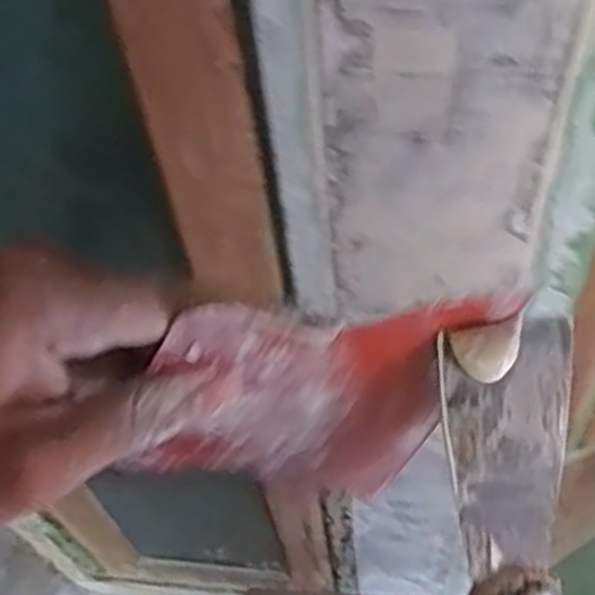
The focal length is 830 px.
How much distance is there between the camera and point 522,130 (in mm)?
495

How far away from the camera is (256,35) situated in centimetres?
48.0

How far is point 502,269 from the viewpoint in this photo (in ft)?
2.042

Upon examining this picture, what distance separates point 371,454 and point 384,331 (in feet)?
0.252

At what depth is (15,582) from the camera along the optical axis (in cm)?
144.8

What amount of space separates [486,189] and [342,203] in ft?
0.339

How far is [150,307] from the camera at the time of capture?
0.765 ft

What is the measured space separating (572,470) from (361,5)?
1.087 m

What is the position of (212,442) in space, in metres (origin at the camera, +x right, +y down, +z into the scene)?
(-0.026, 0.048, 0.292)

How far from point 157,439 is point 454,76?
12.05 inches

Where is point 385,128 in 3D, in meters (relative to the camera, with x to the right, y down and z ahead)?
(0.057, -0.108, 0.522)

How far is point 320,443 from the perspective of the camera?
0.300 meters

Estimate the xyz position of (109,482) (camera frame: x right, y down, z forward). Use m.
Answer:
(-0.270, 0.275, 1.346)

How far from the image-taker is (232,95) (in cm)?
53.5

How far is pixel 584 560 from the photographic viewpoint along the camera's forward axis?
192.8 cm

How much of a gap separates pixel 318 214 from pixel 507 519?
355mm

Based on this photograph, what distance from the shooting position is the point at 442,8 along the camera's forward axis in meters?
0.435

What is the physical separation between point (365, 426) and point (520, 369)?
6.1cm
